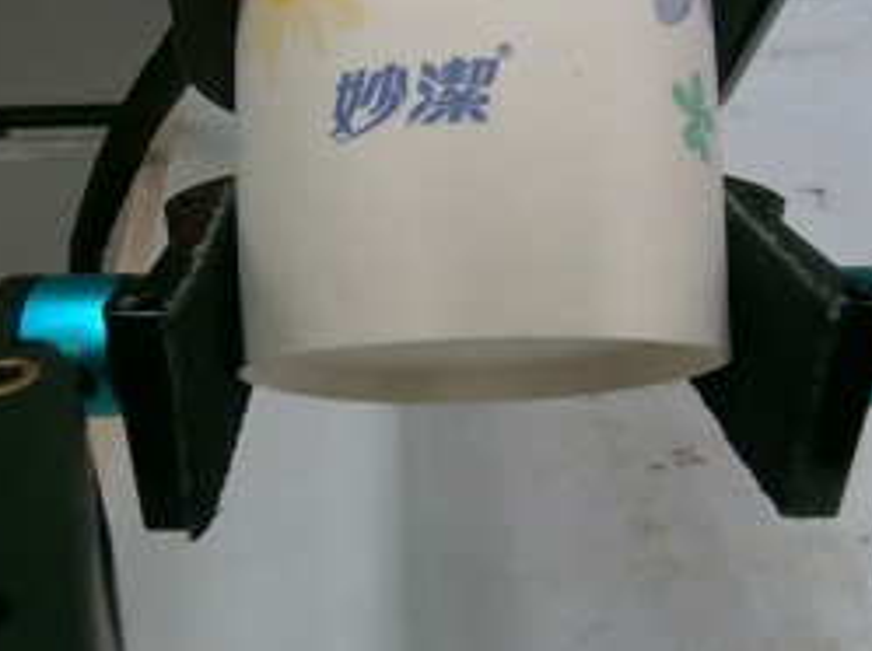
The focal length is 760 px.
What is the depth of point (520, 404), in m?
0.23
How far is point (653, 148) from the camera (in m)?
0.08
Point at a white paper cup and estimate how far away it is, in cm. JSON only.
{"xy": [481, 166], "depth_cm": 7.5}
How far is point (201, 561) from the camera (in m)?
0.20
